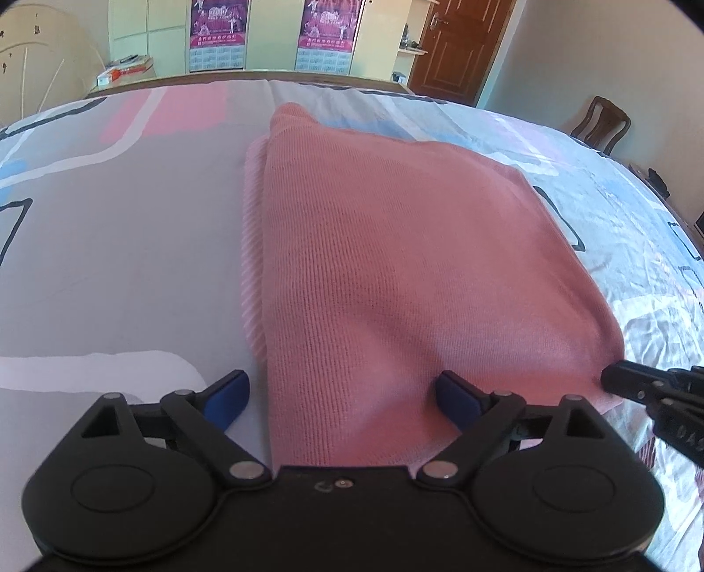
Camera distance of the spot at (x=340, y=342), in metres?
0.126 metres, roughly.
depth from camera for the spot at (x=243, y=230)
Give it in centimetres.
It's about 19.8 centimetres away.
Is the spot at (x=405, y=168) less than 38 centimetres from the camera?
Yes
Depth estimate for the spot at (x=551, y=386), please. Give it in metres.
The camera is 0.155 metres from the spot at (x=551, y=386).
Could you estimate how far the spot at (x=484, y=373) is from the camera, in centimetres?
I'd say 14.9 centimetres.
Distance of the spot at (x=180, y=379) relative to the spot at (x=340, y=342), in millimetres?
It comes to 78 millimetres.
